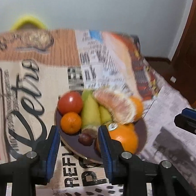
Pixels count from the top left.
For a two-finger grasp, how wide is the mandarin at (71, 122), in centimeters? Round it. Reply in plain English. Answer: The mandarin at (71, 122) is approximately 4 cm in width.
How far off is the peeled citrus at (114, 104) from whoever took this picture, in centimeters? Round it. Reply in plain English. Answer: The peeled citrus at (114, 104) is at a depth of 25 cm.
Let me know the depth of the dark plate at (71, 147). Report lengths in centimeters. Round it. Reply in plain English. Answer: The z-distance from the camera to the dark plate at (71, 147) is 20 cm.
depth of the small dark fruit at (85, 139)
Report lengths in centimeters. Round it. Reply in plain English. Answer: The small dark fruit at (85, 139) is at a depth of 22 cm.
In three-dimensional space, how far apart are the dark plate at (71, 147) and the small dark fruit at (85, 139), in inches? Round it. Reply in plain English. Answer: The straight-line distance between the dark plate at (71, 147) and the small dark fruit at (85, 139) is 1 in.
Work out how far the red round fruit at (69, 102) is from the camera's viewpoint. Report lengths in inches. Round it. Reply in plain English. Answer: The distance between the lens and the red round fruit at (69, 102) is 10 in.
